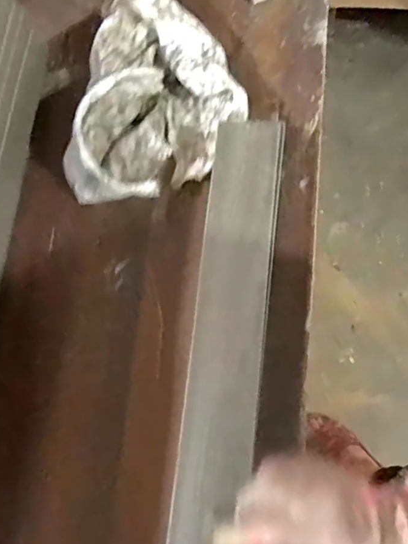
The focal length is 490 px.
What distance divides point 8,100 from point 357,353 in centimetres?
101.2

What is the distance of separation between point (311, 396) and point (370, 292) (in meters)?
0.316

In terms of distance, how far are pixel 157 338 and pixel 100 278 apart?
0.284ft

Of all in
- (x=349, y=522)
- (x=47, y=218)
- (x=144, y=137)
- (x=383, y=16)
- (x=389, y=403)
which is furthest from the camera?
(x=383, y=16)

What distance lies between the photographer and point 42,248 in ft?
1.677

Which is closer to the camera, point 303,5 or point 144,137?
point 144,137

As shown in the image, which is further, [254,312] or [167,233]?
[167,233]

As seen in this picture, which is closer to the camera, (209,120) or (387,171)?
(209,120)

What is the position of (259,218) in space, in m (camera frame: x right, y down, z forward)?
(0.050, -0.049, 0.443)

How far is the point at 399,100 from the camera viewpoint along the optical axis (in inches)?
53.07

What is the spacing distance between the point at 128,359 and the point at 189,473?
136 millimetres

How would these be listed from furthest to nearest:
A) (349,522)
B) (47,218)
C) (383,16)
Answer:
(383,16) > (47,218) > (349,522)

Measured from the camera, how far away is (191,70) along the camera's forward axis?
50.6cm

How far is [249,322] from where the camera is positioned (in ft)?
1.374

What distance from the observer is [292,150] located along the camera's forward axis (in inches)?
20.31

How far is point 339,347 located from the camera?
1225 mm

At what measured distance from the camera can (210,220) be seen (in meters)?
0.445

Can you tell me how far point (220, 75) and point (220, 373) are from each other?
0.294 m

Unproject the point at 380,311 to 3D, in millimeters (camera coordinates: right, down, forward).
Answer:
(460, 103, 1249)

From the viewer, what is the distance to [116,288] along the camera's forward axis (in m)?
0.495

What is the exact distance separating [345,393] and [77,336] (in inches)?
34.96

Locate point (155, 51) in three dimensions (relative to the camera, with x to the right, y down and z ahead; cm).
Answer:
(-5.0, -23.0, 52.4)

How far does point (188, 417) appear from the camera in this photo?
0.398m
